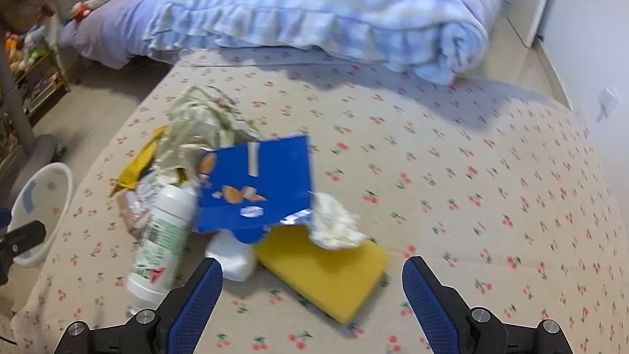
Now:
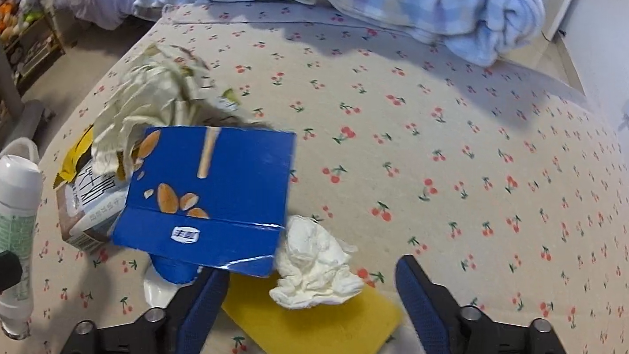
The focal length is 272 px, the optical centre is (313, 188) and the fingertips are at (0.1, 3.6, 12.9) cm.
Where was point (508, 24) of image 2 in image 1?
[459, 49]
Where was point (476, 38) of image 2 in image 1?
[438, 63]
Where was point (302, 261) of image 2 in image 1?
[329, 220]
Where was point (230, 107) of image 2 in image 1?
[255, 133]
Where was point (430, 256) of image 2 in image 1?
[408, 225]
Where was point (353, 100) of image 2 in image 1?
[345, 123]
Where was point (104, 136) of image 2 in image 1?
[165, 157]
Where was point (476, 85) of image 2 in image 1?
[441, 100]
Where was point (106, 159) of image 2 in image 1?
[168, 173]
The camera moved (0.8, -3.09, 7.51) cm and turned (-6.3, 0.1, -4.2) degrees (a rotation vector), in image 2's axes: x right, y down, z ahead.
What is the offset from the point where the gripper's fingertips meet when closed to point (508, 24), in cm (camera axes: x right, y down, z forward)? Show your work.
Same point in image 1: (459, 49)
Lens distortion: too large to triangulate
Estimated depth: about 16.7 cm
Right of the camera: about 17.9 cm
Down from the camera: about -15.1 cm
From the fingertips = (right, down, depth) - fingertips = (17.9, -15.1, 16.7) - (0.1, 3.6, 12.9) = (17.8, -18.7, 3.8) cm
Between the fingers? no
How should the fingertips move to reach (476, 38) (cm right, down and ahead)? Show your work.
Same point in image 1: (438, 63)
Lens distortion: too large to triangulate
Estimated depth: about 21.1 cm
Right of the camera: about 16.7 cm
Down from the camera: about -15.4 cm
From the fingertips = (right, down, depth) - fingertips = (16.7, -15.4, 21.1) - (0.1, 3.6, 12.9) = (16.6, -19.0, 8.2) cm
Between the fingers? no
